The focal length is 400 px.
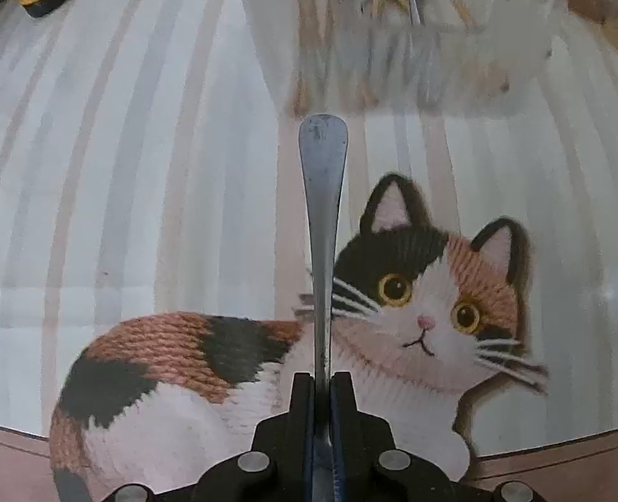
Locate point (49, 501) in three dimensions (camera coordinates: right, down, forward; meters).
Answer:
(-0.150, 0.138, 0.154)

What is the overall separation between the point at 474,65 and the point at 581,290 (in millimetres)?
132

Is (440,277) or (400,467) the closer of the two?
(400,467)

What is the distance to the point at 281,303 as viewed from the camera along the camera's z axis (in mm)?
183

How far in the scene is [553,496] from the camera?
14.6 centimetres

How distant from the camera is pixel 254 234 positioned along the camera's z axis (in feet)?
0.636

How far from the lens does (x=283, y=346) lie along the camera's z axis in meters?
0.177

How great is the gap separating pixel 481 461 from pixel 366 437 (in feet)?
0.373

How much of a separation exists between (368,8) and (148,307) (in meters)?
0.169

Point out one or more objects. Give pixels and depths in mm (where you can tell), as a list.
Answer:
- metal utensil (323, 230): 125 mm
- calico cat (371, 354): 174 mm
- tabletop (90, 166): 212 mm
- clear plastic organizer (380, 18)

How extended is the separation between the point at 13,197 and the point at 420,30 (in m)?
0.262

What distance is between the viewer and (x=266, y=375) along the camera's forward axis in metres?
0.173

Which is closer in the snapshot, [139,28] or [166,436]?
[166,436]

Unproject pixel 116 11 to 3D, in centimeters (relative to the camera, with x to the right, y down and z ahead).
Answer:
(-16.2, -20.5, 25.9)

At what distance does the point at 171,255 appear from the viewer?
0.633ft

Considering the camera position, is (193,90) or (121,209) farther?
(193,90)

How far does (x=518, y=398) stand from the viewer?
0.164 m

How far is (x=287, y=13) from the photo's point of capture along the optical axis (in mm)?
135
